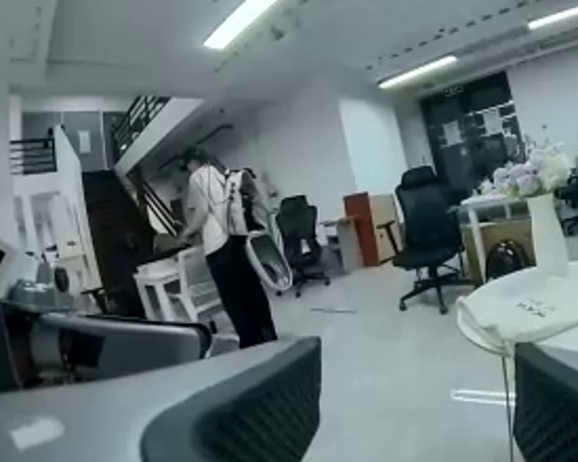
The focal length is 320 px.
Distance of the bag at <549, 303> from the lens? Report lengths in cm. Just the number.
52.6

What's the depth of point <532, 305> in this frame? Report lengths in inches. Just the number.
21.7

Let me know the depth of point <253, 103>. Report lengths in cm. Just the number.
510.0

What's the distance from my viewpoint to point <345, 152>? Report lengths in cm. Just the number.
409.2

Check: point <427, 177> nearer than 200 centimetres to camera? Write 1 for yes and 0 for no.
0

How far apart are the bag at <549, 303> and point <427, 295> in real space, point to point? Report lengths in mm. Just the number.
2124

